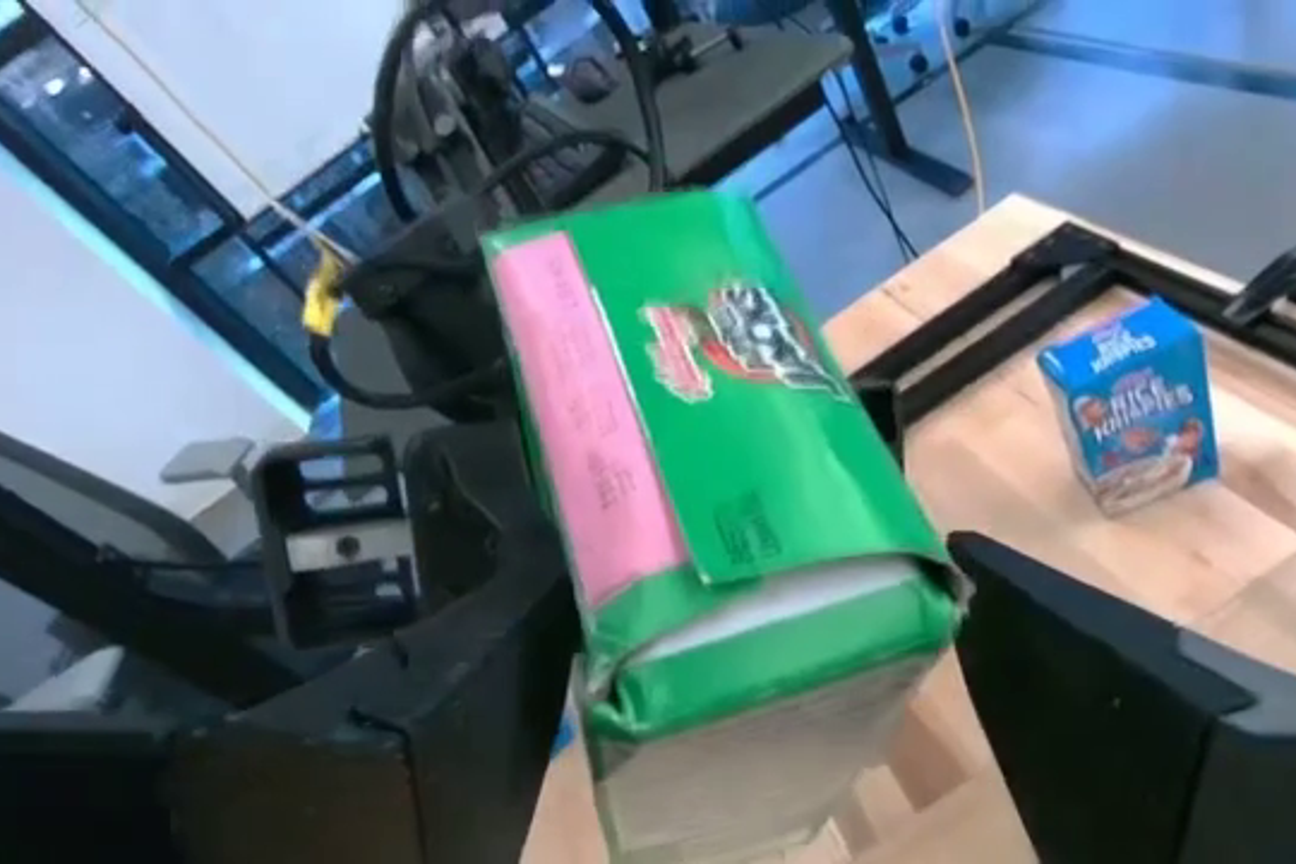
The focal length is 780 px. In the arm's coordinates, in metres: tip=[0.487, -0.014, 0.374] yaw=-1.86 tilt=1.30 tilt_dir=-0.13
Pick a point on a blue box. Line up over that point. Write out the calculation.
Blue box: pixel (1126, 375)
Going straight down, the gripper lands at: (759, 565)
Gap right in the picture ≈ 0.126 m
Gap up in the picture ≈ 0.285 m
Picture right, in the arm's axes = (cos(yaw), sin(yaw)) = (cos(-1.86), sin(-1.86)) = (-0.285, -0.958)
Picture up, in the arm's axes = (-sin(yaw), cos(yaw)) = (0.958, -0.285)
Move = gap right * picture right + gap up * picture up = 0.126 * (-0.285, -0.958) + 0.285 * (0.958, -0.285) = (0.237, -0.202) m
New position = tip + move = (0.487, -0.014) + (0.237, -0.202) = (0.724, -0.216) m
Length of the move = sqrt(0.237^2 + (-0.202)^2) = 0.311 m
Lined up to begin with (within 0.02 m)? 0.311 >= 0.02, so no
